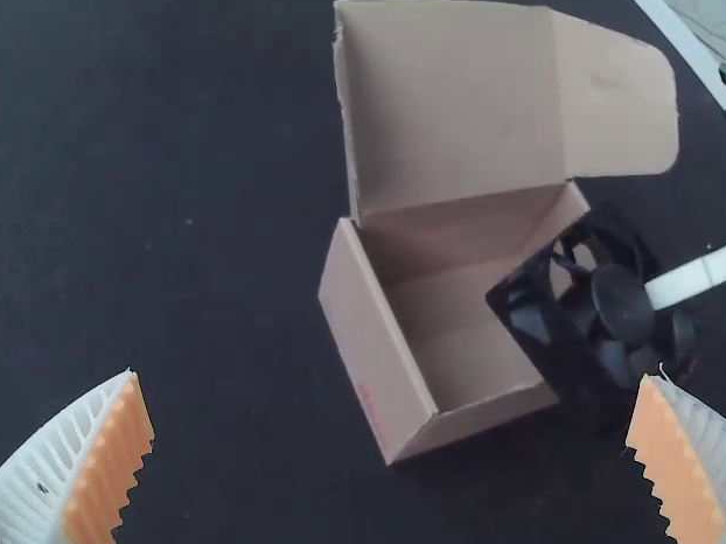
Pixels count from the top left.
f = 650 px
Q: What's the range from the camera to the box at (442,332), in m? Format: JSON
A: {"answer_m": 0.445}
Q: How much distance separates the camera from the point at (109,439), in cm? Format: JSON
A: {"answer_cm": 10.7}
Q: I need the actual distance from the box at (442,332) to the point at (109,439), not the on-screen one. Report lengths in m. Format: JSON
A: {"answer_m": 0.353}
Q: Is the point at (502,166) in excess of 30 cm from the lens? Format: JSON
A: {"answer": true}
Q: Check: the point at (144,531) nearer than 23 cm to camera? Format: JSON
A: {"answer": false}
